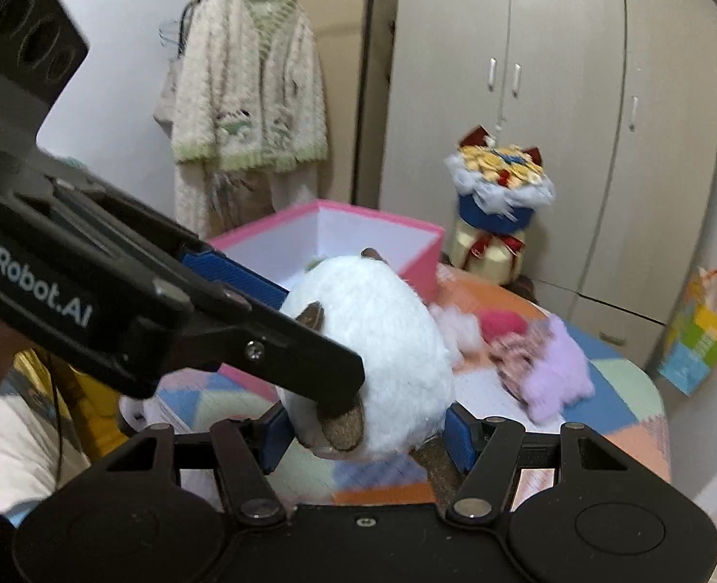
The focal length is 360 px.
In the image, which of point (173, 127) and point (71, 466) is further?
point (173, 127)

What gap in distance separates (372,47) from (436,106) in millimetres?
418

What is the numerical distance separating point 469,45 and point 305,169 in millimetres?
745

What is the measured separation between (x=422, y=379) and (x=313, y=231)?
1.516ft

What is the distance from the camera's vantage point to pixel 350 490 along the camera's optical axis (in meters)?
0.246

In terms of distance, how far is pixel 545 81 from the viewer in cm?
79.9

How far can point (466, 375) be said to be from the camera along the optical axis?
1.239ft

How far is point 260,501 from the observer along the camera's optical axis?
56 mm

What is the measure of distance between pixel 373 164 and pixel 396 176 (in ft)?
0.681

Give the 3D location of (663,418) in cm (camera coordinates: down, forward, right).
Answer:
(15.6, 32.5, 40.3)

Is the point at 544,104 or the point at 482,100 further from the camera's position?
the point at 482,100

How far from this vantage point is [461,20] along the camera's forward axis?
0.823 meters

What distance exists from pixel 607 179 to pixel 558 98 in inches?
10.47

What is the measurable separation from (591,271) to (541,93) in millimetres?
550

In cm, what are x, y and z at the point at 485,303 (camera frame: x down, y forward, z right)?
(1.7, 54.4, 19.9)

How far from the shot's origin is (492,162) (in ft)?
2.506

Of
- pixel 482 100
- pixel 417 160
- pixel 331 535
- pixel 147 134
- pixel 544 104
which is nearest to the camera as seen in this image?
pixel 331 535

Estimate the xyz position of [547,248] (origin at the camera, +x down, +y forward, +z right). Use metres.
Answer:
(-0.139, 0.990, 0.573)

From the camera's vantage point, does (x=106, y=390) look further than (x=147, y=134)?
No

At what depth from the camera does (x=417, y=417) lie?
113 mm

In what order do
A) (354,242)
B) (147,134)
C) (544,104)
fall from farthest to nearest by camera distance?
(147,134), (544,104), (354,242)

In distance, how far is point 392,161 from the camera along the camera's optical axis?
43.93 inches

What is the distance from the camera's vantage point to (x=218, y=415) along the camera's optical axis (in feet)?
0.980
